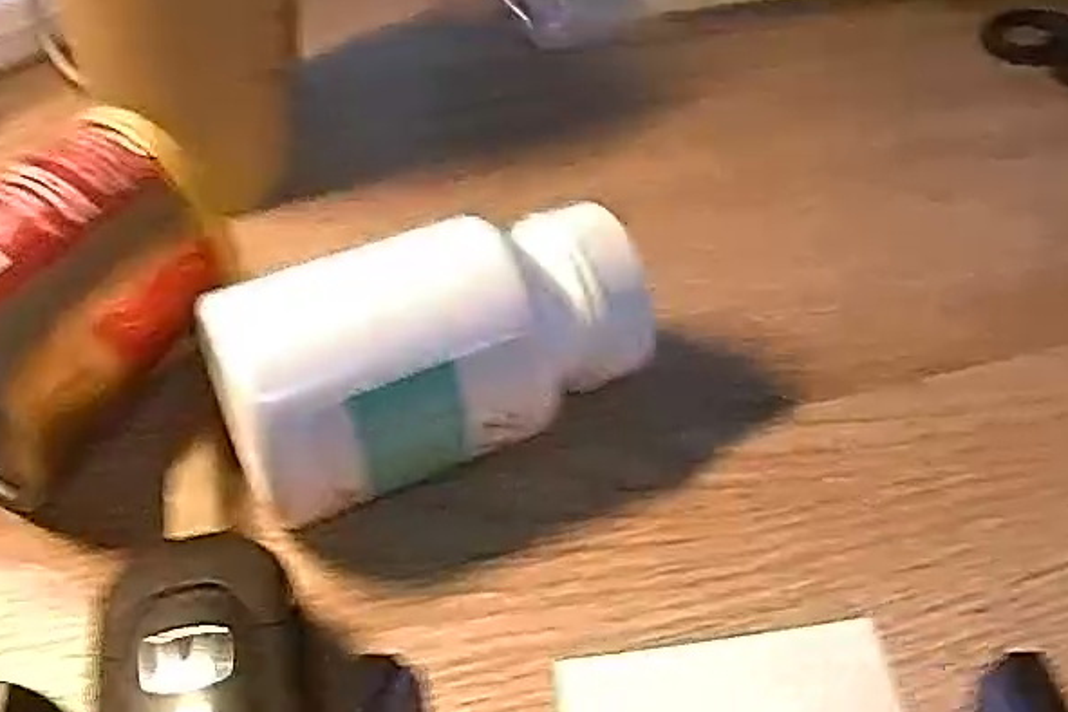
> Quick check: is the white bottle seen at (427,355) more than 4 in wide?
No
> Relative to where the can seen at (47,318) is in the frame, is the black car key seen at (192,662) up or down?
Down
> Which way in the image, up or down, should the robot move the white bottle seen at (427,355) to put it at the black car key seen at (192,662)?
Down
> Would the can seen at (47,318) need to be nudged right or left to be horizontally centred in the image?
Right
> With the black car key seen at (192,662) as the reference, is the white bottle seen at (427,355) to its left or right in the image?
Right
